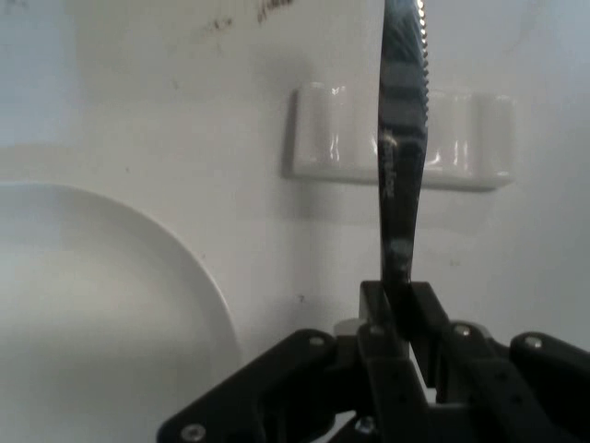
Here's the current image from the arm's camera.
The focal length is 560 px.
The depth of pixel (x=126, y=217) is nine inches.
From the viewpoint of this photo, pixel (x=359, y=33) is eleven inches away.
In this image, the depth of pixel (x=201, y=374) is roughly ten inches.
